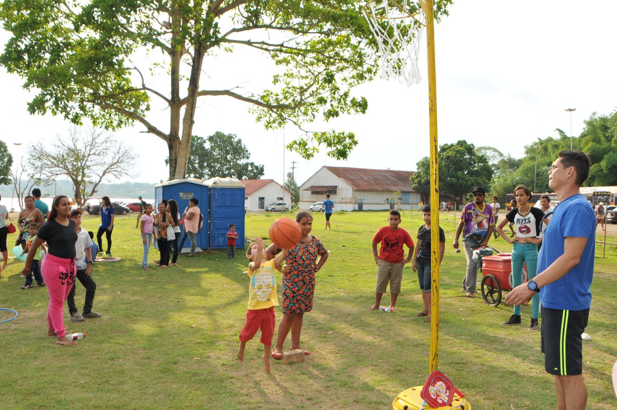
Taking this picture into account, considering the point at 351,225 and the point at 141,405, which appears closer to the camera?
the point at 141,405

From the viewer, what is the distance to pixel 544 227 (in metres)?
7.43

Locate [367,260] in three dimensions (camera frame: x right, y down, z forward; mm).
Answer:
(1787, 1657, 15191)

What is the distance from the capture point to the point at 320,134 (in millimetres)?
19267

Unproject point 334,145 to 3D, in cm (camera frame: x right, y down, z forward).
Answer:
(99, -226, 1918)

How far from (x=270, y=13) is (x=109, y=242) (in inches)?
372

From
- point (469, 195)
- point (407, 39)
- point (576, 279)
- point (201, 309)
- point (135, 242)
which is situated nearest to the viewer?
point (576, 279)

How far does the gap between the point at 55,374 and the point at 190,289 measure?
5.00 meters

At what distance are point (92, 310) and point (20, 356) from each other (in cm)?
220

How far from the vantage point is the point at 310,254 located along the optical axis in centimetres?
592

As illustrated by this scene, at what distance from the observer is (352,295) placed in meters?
9.85

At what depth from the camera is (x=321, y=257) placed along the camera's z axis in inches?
242

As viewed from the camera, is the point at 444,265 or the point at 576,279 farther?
the point at 444,265

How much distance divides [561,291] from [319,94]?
630 inches

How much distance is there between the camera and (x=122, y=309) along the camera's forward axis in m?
8.58

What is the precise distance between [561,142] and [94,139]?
67.3 meters

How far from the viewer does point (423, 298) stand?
8.08 metres

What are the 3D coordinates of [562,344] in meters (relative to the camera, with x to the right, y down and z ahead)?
(1.88, 1.03, 3.75)

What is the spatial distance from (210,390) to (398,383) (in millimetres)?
1914

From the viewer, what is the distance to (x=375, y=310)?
8.55 metres

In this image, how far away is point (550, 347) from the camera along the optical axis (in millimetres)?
3812

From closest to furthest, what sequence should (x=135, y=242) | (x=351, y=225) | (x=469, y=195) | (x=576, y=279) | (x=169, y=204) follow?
(x=576, y=279) < (x=169, y=204) < (x=135, y=242) < (x=351, y=225) < (x=469, y=195)

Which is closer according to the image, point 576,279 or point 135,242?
point 576,279
